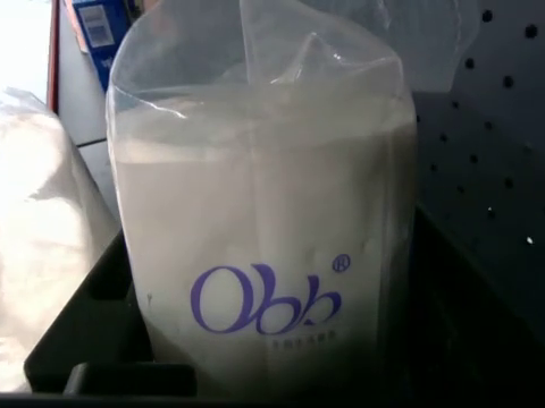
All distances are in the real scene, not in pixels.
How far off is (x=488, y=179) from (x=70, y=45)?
728 mm

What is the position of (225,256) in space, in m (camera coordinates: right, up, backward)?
(-0.009, -0.010, -0.071)

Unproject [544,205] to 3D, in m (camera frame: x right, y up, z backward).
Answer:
(0.150, -0.001, -0.216)

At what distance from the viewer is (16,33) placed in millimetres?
737

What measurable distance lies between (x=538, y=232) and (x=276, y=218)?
215 mm

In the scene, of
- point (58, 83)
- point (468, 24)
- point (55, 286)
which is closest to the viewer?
point (55, 286)

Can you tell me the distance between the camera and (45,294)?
0.119 meters

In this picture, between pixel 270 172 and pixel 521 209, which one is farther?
pixel 521 209

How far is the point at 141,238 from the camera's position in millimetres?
71

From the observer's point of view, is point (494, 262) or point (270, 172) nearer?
point (270, 172)

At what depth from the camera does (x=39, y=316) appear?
114 mm

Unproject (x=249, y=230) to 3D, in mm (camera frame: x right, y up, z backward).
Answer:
(-4, -5, -70)

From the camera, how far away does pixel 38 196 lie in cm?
14.7

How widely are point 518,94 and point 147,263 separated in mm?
229

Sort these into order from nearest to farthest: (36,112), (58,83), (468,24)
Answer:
(36,112) → (468,24) → (58,83)

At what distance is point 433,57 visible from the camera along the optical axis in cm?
26.0

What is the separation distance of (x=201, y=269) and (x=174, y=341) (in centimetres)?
1.9

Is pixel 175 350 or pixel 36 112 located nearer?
pixel 175 350

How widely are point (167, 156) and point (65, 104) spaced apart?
54.9 centimetres

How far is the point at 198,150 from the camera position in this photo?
0.213ft

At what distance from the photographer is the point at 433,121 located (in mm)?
268

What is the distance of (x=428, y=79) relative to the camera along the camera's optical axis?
0.267 m
